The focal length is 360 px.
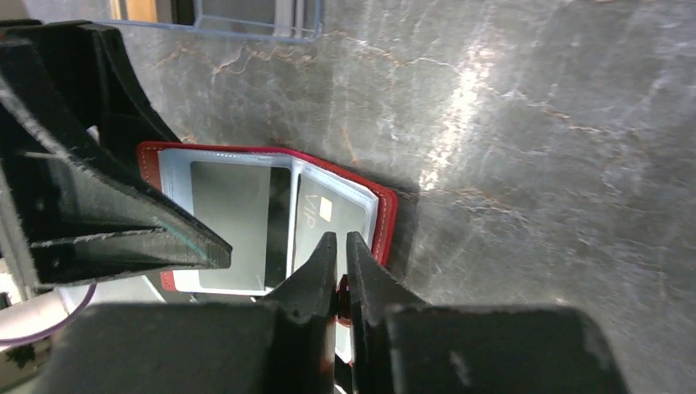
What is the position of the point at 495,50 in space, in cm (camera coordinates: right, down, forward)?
(5.2, -5.2, 12.3)

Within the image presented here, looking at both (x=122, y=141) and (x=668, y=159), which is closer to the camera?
(x=668, y=159)

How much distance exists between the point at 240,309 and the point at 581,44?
0.409ft

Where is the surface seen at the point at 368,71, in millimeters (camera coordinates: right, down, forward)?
(10, -57, 157)

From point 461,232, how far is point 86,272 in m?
0.170

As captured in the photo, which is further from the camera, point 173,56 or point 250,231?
point 173,56

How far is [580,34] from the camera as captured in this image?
0.107 metres

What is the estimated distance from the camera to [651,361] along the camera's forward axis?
0.115 m

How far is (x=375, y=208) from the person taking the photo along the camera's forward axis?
0.525ft

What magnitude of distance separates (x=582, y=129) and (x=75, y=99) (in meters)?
0.217

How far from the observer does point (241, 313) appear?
0.033 meters

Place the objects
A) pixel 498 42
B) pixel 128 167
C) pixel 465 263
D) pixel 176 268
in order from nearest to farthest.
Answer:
pixel 498 42 < pixel 465 263 < pixel 176 268 < pixel 128 167

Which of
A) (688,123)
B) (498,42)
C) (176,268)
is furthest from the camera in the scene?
(176,268)

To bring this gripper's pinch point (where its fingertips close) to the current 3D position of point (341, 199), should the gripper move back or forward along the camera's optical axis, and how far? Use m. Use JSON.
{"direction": "forward", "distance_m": 0.025}

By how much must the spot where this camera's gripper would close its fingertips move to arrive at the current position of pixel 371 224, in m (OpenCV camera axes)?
(0.013, -0.005, 0.012)

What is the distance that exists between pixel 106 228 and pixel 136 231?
13mm

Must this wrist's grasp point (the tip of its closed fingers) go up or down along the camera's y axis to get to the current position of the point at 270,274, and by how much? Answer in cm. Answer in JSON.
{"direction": "down", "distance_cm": 3.1}

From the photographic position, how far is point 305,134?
191 millimetres

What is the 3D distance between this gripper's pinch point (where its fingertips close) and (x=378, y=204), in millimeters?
23

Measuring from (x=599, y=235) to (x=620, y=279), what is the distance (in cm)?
1.6

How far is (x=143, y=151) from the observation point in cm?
19.0

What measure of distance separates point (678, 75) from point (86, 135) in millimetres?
202

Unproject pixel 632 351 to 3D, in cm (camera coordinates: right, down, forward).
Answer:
(9.6, 5.1, 11.8)

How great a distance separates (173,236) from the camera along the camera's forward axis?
164 mm

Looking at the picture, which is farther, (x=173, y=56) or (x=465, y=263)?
(x=173, y=56)

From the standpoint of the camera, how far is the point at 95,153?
0.468 feet

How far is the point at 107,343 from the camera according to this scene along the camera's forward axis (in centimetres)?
3.1
